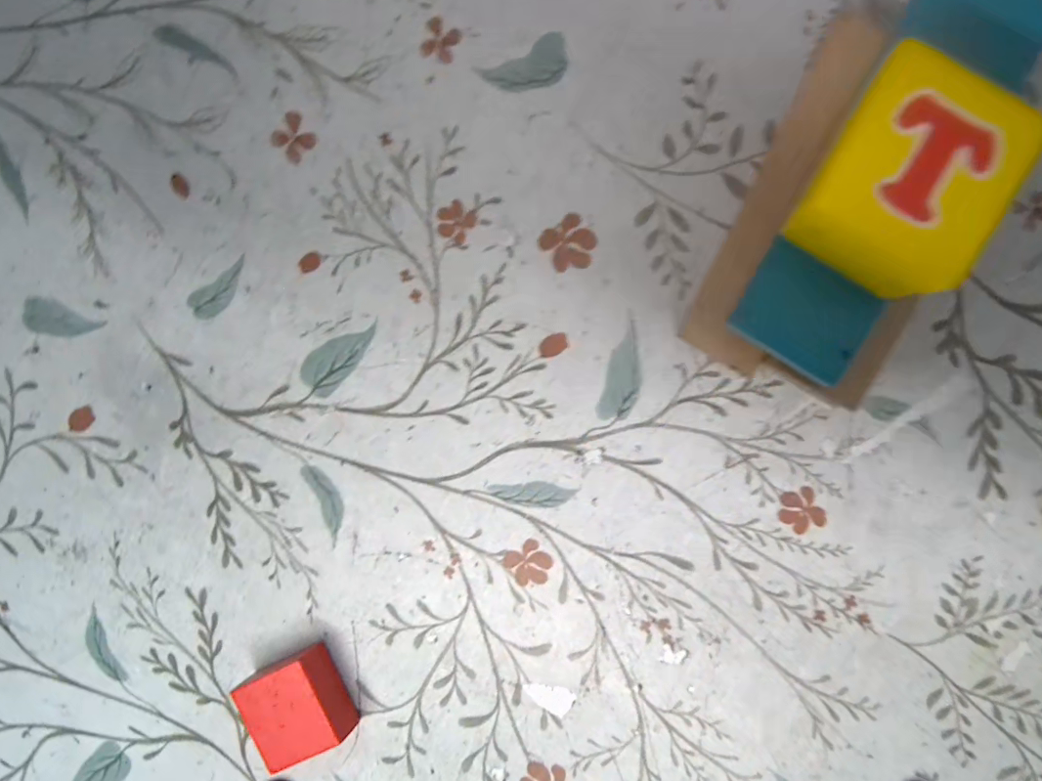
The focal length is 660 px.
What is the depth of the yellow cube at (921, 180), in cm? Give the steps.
Real span ≈ 3.0 cm
Edge pixels: (841, 132), (997, 226)
Span in pixels = sqrt((997 - 841)^2 + (226 - 132)^2) = 182 px
Depth = focal length * real span / span in pixels = 660 * 3.0 / 182 = 10.9 cm
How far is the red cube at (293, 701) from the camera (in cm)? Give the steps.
Real span ≈ 3.1 cm
Edge pixels: (275, 665), (318, 753)
Span in pixels = sqrt((318 - 275)^2 + (753 - 665)^2) = 98 px
Depth = focal length * real span / span in pixels = 660 * 3.1 / 98 = 20.9 cm
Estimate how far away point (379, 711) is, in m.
0.23
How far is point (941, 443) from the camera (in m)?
0.20
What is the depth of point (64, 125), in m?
0.22
